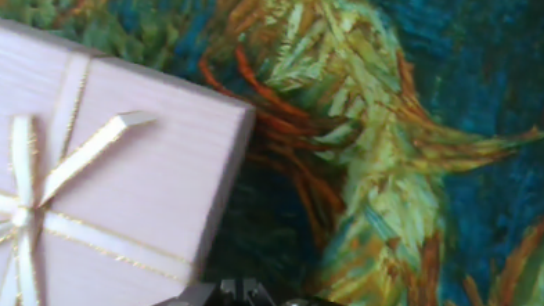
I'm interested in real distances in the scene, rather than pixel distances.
Euclidean the point at (357, 121)–the point at (274, 97) = 1.8 inches
the point at (110, 115) distance from the point at (510, 108) = 8.0 inches
the point at (274, 97) camera depth = 13.2 inches
depth reading for the point at (110, 115) = 9.8 inches
the point at (319, 143) distance from lens = 13.2 inches
depth reading for the point at (83, 255) = 10.2 inches
